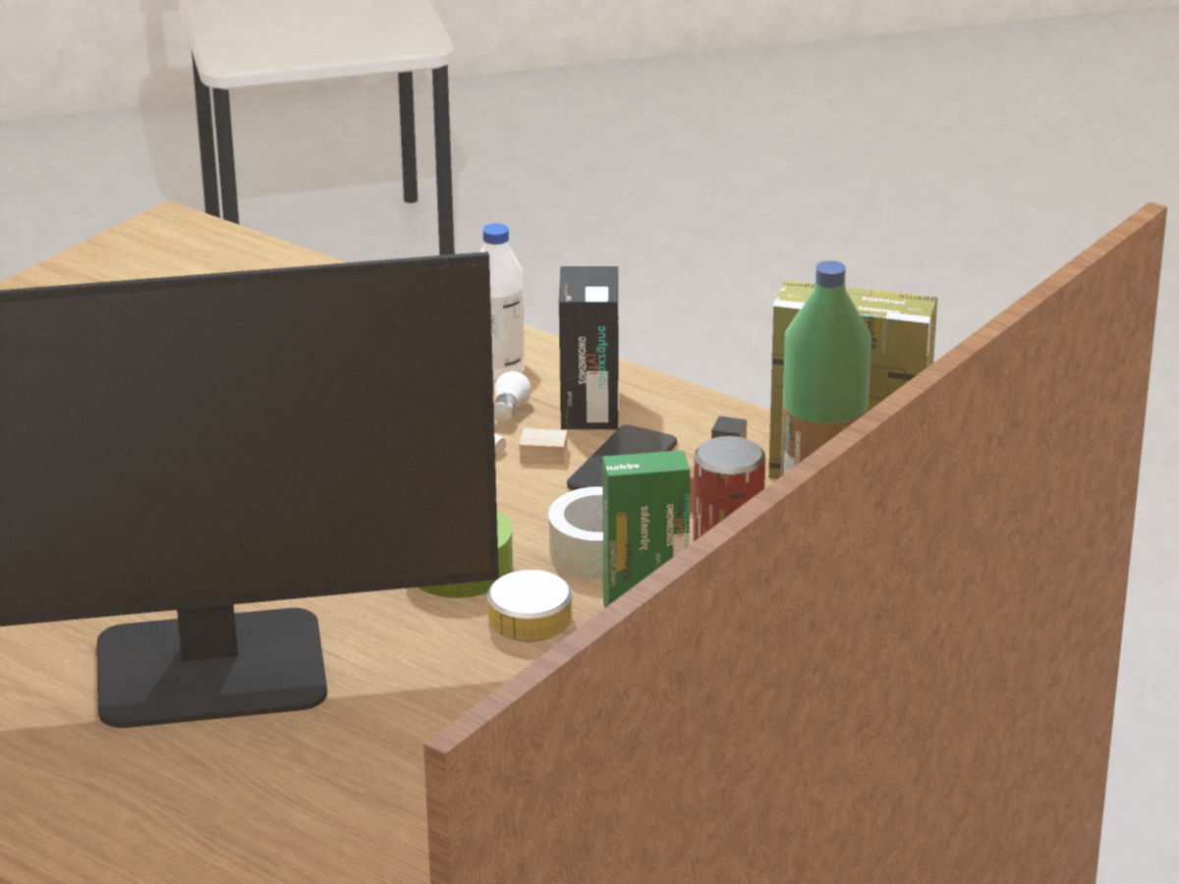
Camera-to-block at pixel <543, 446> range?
306 cm
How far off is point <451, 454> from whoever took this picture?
265 cm
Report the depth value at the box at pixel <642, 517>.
274 cm
